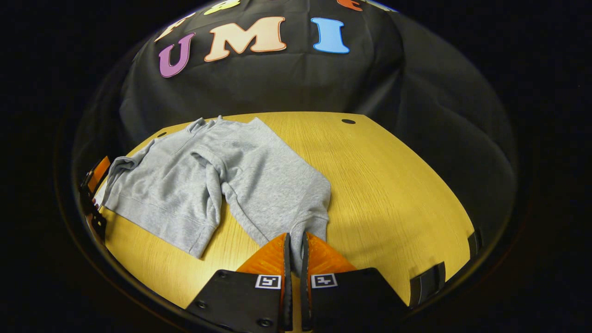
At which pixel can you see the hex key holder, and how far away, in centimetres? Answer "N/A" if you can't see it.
N/A

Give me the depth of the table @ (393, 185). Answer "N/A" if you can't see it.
~23.9 centimeters

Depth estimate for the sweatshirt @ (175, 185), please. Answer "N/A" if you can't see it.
~22.0 centimeters

